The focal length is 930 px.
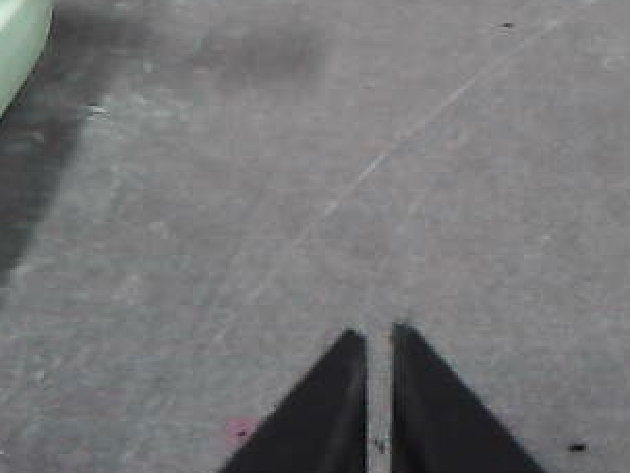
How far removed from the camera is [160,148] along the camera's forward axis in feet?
1.18

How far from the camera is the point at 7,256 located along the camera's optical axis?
1.032 ft

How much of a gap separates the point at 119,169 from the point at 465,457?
27.9 centimetres

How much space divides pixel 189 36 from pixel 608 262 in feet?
0.73

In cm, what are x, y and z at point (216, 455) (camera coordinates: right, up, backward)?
(-2.5, -5.6, -25.4)

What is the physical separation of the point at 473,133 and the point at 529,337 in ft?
0.36

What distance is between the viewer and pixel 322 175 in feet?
1.13

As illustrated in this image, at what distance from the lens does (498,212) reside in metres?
0.33

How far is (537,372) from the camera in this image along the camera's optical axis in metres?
0.27

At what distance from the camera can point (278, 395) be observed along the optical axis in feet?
0.88

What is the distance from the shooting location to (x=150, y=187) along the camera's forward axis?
342mm

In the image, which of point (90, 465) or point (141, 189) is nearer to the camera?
point (90, 465)

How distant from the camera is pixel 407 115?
1.234ft

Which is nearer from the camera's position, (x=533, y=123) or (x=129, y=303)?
(x=129, y=303)

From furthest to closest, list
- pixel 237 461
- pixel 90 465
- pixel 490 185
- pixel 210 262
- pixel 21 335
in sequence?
pixel 490 185 > pixel 210 262 > pixel 21 335 > pixel 90 465 > pixel 237 461

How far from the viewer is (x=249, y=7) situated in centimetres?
45.2

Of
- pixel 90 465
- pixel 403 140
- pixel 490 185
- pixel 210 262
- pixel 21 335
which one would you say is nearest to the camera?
pixel 90 465

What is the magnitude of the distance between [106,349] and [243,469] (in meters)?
0.20

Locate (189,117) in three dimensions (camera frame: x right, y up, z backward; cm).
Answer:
(-5.0, 4.8, -37.7)

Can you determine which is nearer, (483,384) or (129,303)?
(483,384)

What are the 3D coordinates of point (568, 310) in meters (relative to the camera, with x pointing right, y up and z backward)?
(0.079, -0.023, -0.290)
